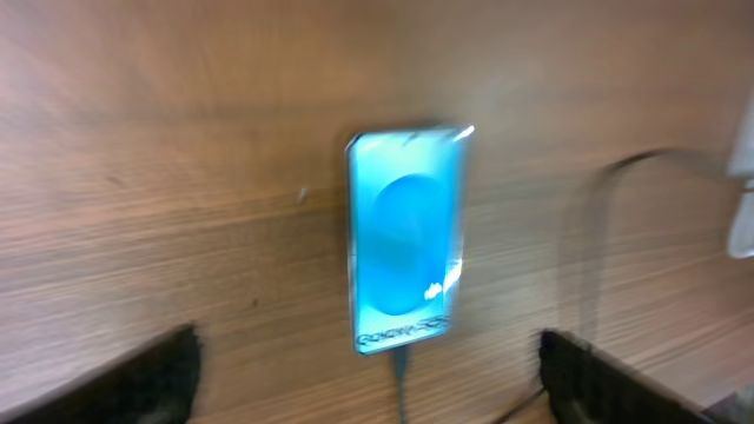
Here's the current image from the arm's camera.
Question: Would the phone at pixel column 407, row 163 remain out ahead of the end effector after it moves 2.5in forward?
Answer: Yes.

